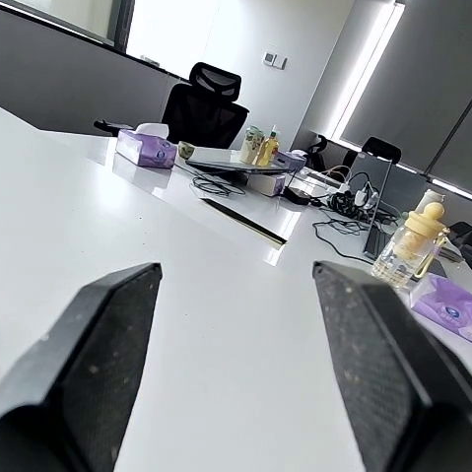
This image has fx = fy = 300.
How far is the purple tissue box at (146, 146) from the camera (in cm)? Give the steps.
Physical size ≈ 7.6 cm
Edges: (143, 165), (149, 135)
Size in the image = √((149 − 143)² + (165 − 135)²) = 31 px
Distance = focal length × physical size / size in the image = 300 × 7.6 / 31 = 73.5 cm
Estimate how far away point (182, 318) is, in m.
0.324
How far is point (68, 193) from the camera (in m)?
0.476
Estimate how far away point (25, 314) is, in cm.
25.8
